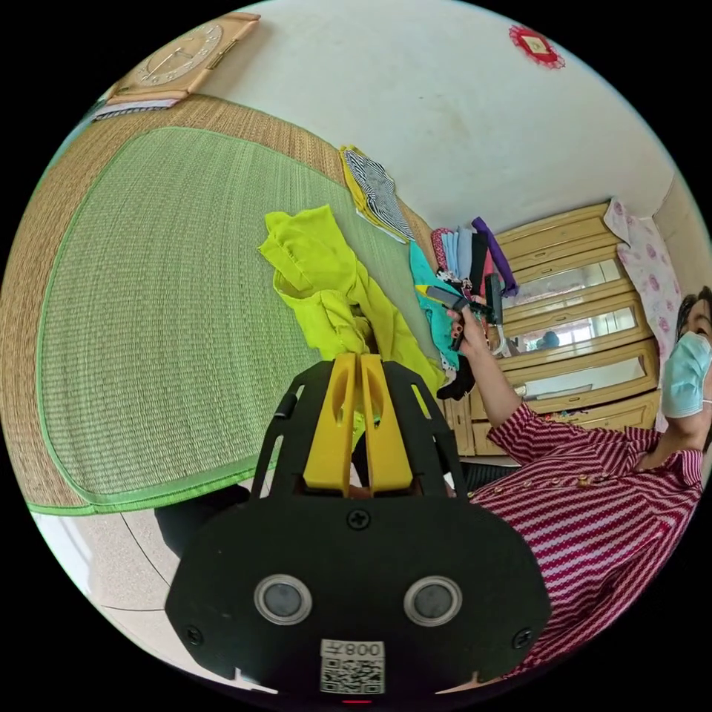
Q1. How far is the point at (311, 182) from me, looking through this camera?
A1. 44.0 cm

Q2. How far is the point at (417, 358) from me, looking through this camera?
A2. 53.0 cm

Q3. How far is the point at (437, 252) from me, looking through this camera?
A3. 109.6 cm

Q4. How far is the point at (202, 300) from me, looking through this camera?
A4. 23.8 cm

